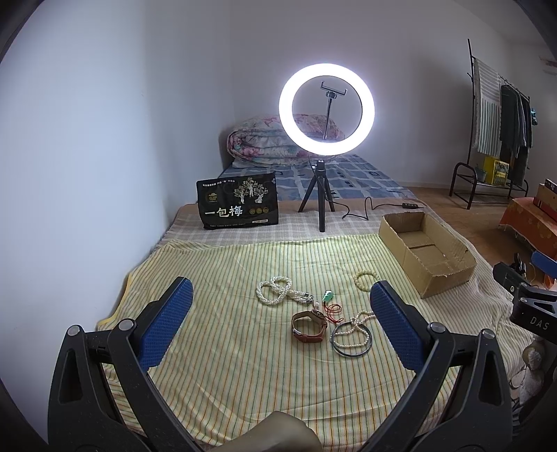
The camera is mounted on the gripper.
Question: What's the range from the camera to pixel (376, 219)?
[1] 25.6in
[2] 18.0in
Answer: [1]

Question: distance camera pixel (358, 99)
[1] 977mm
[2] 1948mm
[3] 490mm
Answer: [3]

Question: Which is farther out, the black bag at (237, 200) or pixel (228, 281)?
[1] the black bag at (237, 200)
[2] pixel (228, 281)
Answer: [1]

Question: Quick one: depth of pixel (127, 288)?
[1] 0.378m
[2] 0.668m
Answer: [1]

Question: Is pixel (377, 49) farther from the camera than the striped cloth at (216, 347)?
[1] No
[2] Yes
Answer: [2]

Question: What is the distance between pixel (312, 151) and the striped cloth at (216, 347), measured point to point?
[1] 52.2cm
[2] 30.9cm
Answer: [1]

